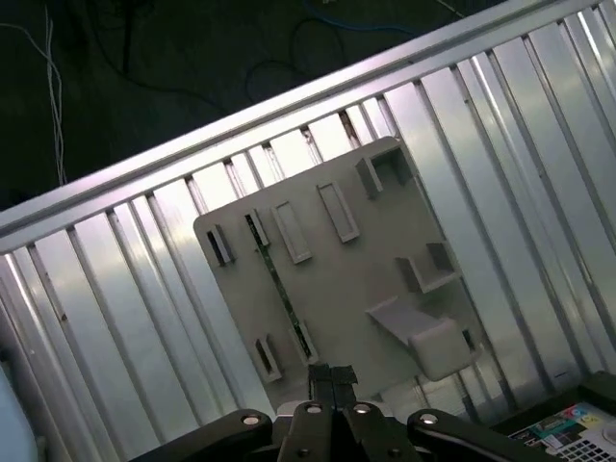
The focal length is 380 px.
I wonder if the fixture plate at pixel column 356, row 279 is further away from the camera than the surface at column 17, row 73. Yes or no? no
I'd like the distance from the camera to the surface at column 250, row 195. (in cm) 35.1 centimeters
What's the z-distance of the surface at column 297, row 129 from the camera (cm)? 36.2 centimeters
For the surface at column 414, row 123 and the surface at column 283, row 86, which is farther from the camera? the surface at column 283, row 86
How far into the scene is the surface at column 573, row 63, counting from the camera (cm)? 37.3 centimeters
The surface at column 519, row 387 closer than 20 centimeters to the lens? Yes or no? no
